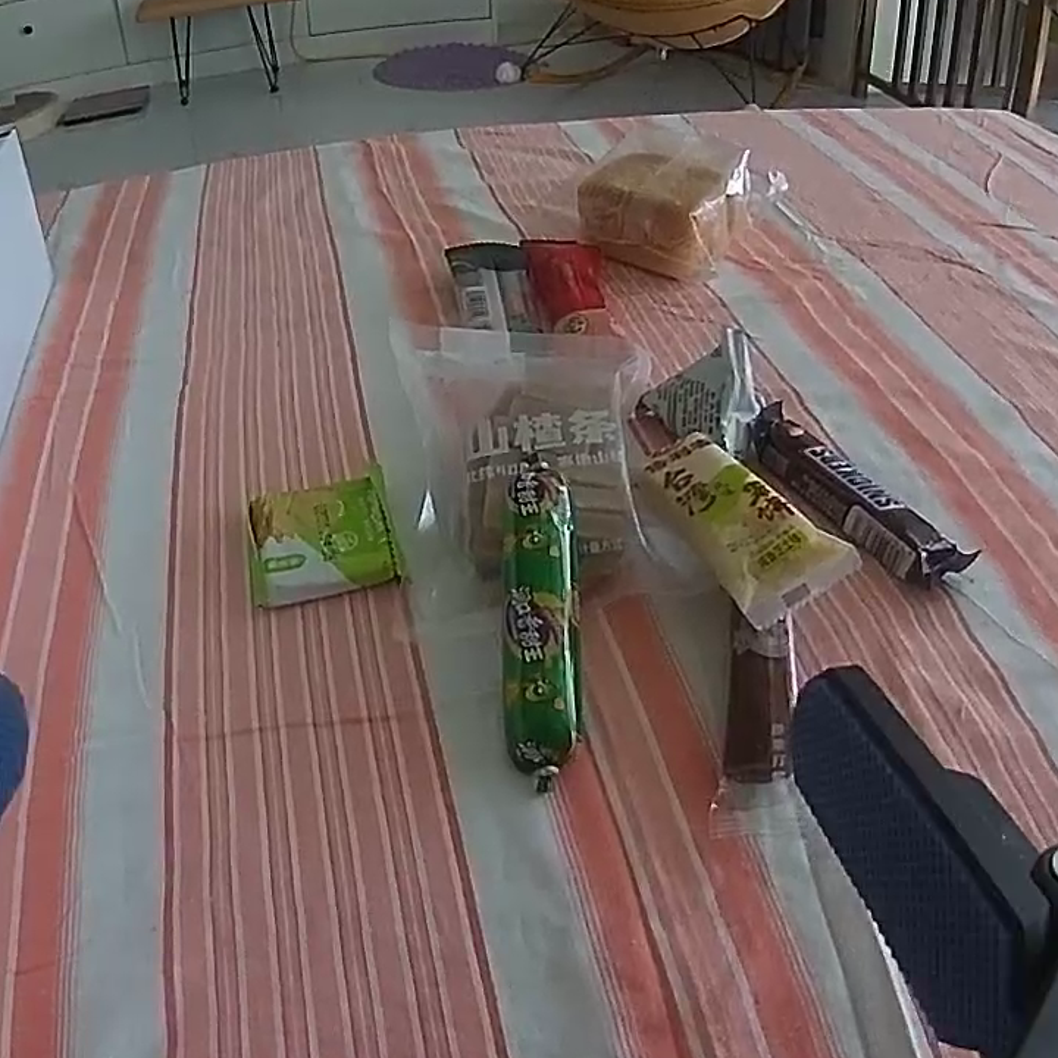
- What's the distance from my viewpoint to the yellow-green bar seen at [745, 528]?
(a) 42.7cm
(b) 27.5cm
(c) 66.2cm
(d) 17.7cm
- (b)
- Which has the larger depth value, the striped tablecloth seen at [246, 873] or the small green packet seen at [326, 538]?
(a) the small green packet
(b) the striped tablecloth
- (a)
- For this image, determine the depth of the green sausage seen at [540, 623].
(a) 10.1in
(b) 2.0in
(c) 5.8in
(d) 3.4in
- (a)
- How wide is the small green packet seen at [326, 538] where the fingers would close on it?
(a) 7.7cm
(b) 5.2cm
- (b)
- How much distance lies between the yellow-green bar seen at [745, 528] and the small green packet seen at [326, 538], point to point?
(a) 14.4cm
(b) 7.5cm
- (a)
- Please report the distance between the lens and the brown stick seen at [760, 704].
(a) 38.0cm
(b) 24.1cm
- (b)
